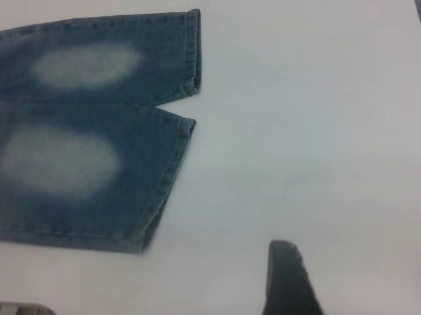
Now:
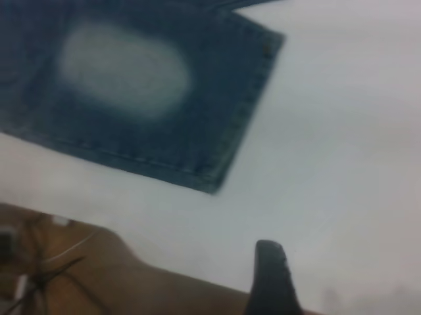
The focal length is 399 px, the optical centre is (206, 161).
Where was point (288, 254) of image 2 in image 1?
[214, 298]
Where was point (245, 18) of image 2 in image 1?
[163, 111]
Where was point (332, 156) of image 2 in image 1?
[243, 206]
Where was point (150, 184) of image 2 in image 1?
[83, 255]
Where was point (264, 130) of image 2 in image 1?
[184, 193]
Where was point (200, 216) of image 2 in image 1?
[131, 276]
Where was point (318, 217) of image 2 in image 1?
[237, 259]
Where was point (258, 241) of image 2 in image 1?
[186, 291]
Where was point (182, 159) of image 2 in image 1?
[113, 227]
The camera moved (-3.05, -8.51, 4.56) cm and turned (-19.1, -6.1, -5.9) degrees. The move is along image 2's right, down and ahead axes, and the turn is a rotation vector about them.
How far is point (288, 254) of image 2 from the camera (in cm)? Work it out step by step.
In image 1: (214, 298)
Lens distortion: small
With the camera's turn undone = (214, 298) rotated by (19.1, 6.1, 5.9) degrees = (249, 163)
Disparity in y = 163 - 254 = -91 px
Pixels from centre = 163 - 161 = 2 px
Depth = (focal length * move down - pixels from centre * move ahead) / disparity = (399 * (-8.51) - 2 * 4.56) / (-91) = (-3395.49 - 9.12) / (-91) = -3404.61 / (-91) = 37.4 cm
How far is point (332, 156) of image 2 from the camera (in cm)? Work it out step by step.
In image 1: (243, 206)
Lens distortion: small
With the camera's turn undone = (243, 206) rotated by (19.1, 6.1, 5.9) degrees = (290, 77)
Disparity in y = 77 - 156 = -79 px
Pixels from centre = 77 - 161 = -84 px
Depth = (focal length * move down - pixels from centre * move ahead) / disparity = (399 * (-8.51) - (-84) * 4.56) / (-79) = (-3395.49 - (-383.04)) / (-79) = -3012.45 / (-79) = 38.1 cm
